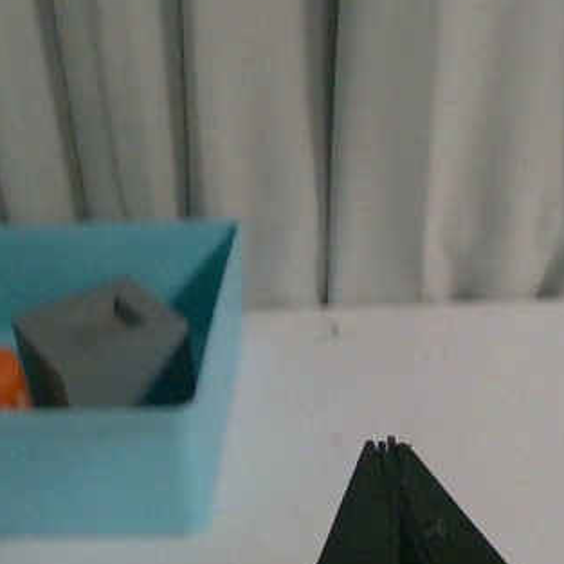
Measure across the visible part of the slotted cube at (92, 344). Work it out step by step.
True size: about 11.1 cm
Edge pixels: (21, 348), (188, 339)
Apparent size = sqrt((188 - 21)^2 + (348 - 339)^2) = 167 px
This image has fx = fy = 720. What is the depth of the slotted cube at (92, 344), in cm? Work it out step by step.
Depth = focal length * true size / apparent size = 720 * 11.1 / 167 = 47.9 cm
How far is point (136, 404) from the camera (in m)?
0.480
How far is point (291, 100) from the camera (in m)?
0.552
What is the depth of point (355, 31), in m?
0.505
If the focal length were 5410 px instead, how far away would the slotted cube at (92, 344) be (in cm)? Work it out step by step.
Depth = focal length * true size / apparent size = 5410 * 11.1 / 167 = 359.6 cm
